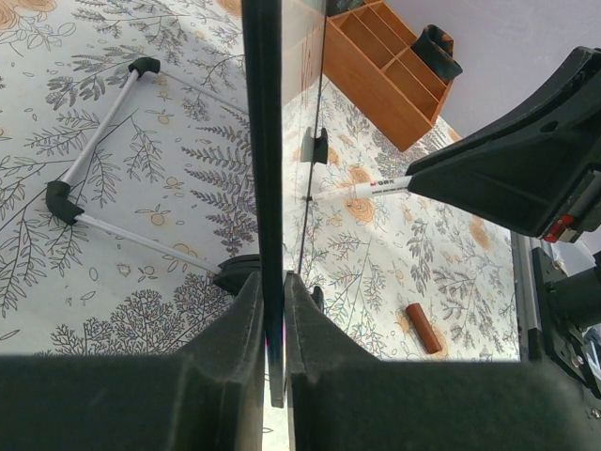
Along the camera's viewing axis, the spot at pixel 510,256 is 21 in out.
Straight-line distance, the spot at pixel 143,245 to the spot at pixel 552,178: 9 in.
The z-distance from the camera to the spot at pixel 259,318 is 4 in.
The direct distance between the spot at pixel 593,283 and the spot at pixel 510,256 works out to 4 in.
